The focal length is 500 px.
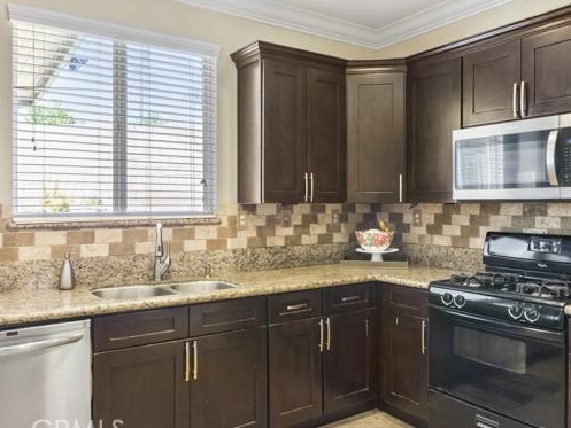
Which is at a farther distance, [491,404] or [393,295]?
[393,295]

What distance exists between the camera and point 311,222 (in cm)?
371

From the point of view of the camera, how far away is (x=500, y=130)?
9.05 feet

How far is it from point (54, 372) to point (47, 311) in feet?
0.87

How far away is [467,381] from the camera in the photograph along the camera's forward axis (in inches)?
102

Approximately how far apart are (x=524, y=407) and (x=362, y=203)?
1.85m

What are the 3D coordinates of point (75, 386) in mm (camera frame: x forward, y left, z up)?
(2177, 915, -750)

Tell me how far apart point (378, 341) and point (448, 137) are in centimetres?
138

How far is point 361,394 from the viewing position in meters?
3.13

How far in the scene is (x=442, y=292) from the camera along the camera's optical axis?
2696mm

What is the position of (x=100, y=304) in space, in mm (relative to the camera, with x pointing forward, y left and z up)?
(2243, 829, -407)

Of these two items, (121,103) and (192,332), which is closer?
(192,332)

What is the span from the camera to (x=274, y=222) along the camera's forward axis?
3512 mm

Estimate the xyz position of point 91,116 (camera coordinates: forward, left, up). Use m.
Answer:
(2.89, 1.12, 0.56)

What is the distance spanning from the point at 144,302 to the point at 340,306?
1219 millimetres

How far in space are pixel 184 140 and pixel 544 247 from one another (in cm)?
228

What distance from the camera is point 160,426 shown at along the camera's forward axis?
7.83 ft

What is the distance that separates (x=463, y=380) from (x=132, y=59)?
8.63ft

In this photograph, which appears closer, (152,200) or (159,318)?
(159,318)

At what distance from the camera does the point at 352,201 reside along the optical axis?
3495 mm

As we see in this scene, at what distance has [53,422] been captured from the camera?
214 cm
